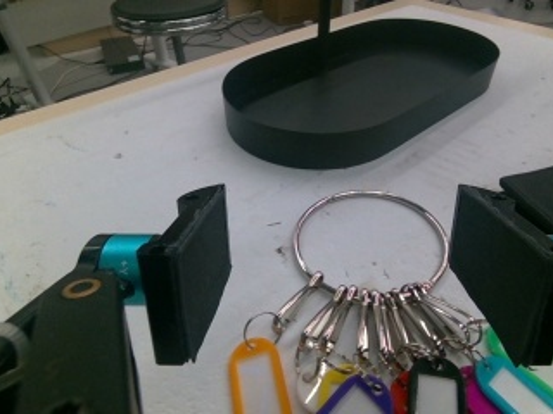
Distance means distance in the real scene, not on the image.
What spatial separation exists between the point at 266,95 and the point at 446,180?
0.184 m

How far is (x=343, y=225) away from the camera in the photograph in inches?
8.81

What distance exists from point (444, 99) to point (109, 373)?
0.308 metres

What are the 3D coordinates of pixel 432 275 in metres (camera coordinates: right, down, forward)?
(0.083, 0.036, 0.192)

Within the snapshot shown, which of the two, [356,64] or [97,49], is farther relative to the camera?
[97,49]

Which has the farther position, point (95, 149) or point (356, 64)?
point (356, 64)

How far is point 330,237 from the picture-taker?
21.7 centimetres

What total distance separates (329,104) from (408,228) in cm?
16.4

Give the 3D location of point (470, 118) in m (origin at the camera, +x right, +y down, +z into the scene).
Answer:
(0.168, -0.077, 0.310)

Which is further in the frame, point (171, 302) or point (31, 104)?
point (31, 104)

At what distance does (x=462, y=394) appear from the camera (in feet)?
0.448

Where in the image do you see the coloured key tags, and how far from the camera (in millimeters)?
(425, 385), 140 millimeters

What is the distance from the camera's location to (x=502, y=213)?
0.083 m

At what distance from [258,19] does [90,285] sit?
2.845 m

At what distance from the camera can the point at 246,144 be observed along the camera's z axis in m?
0.278

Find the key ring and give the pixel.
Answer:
[372,242]

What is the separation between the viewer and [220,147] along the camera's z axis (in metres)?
0.292

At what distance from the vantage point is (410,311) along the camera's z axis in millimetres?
171

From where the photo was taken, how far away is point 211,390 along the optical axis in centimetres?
15.7
